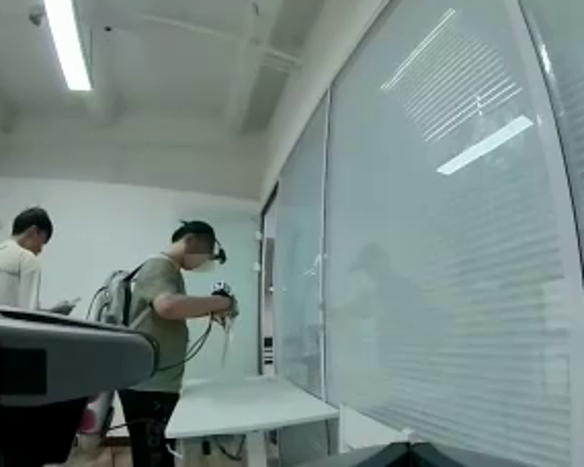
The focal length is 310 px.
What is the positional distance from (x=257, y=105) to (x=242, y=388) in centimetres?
285.0

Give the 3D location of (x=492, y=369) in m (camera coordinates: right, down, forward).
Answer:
(0.353, 0.247, 0.444)

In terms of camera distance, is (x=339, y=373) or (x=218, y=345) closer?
(x=339, y=373)

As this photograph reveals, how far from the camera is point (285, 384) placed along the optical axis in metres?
1.664

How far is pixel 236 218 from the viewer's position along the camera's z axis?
11.314ft

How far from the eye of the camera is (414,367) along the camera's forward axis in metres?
0.670

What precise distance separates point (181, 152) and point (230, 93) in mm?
807

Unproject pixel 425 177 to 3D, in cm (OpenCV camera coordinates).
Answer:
(32.3, -15.3, 74.3)

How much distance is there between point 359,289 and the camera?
1016 mm

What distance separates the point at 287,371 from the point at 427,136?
1.599m

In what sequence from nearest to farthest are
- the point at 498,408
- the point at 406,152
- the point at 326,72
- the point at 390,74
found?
the point at 498,408
the point at 406,152
the point at 390,74
the point at 326,72

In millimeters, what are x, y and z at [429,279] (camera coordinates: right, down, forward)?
(312, 102, 668)

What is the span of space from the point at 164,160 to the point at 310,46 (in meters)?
1.923

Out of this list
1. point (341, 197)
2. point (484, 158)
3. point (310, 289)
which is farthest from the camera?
point (310, 289)

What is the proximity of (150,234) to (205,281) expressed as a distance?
71.5cm

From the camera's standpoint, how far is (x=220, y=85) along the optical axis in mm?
3241

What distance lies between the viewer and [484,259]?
51.2 centimetres

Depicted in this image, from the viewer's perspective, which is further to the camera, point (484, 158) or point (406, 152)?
point (406, 152)

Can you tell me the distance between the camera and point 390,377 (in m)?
0.767

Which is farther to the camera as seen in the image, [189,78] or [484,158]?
[189,78]

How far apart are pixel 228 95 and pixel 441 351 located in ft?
11.166

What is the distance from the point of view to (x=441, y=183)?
67.5cm

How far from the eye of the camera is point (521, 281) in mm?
419
